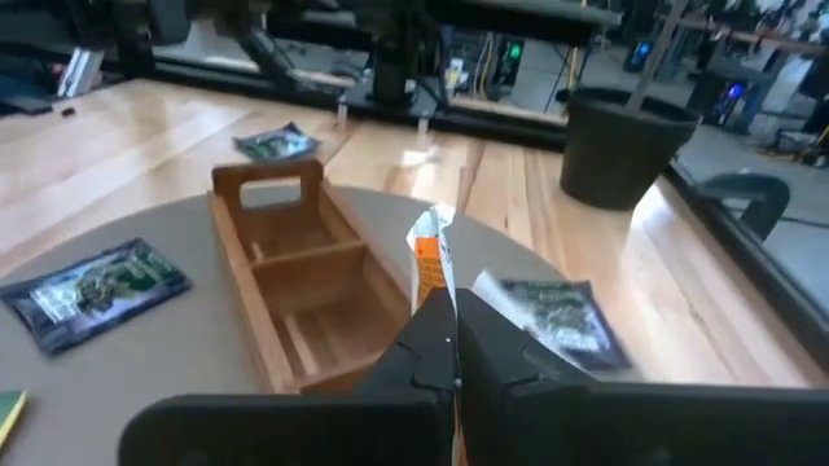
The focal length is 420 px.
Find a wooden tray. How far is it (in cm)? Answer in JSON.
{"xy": [324, 302], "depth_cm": 24.2}
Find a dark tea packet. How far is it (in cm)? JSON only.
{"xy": [79, 299], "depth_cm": 23.0}
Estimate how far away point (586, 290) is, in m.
0.297
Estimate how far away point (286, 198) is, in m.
0.294
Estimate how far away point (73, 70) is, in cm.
50.5
